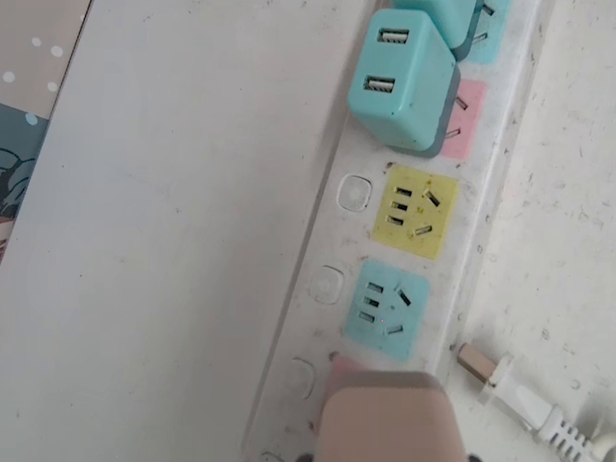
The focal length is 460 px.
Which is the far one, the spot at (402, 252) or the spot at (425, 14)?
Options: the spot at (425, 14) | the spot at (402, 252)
the spot at (402, 252)
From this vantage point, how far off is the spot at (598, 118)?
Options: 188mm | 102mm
188mm
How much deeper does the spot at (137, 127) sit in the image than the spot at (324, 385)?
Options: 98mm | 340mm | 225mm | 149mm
149mm
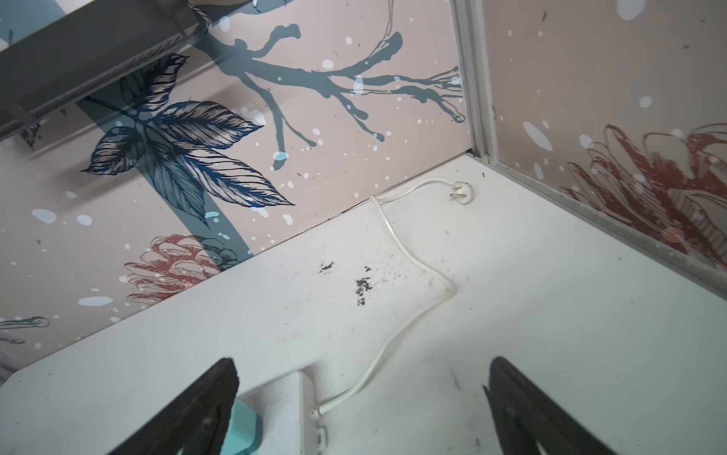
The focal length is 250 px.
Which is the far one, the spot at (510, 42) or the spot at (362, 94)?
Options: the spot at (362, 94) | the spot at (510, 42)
the spot at (362, 94)
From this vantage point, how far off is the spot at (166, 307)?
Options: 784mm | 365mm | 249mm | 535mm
535mm
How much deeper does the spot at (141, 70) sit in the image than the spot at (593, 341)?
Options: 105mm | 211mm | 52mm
211mm
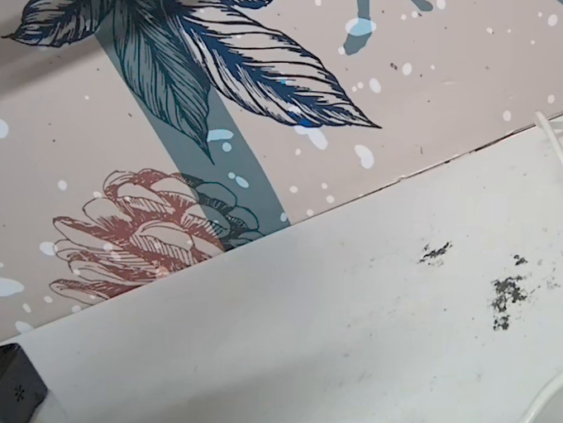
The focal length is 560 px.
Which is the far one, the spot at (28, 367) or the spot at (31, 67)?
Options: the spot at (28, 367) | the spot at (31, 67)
the spot at (31, 67)
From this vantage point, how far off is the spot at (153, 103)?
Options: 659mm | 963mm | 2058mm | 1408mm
659mm
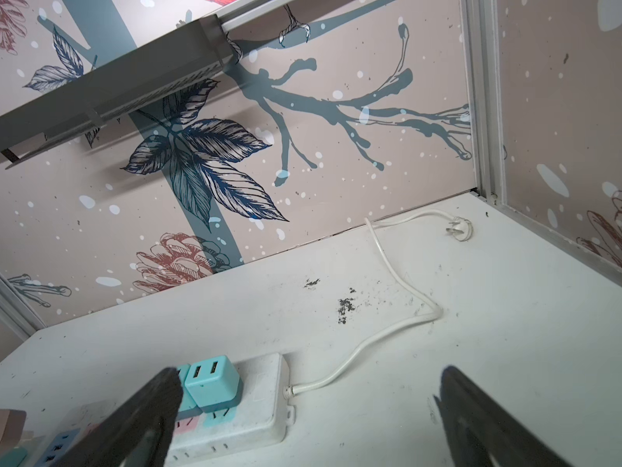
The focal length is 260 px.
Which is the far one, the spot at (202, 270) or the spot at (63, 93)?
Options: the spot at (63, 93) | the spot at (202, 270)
the spot at (202, 270)
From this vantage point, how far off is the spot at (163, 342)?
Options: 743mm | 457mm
457mm
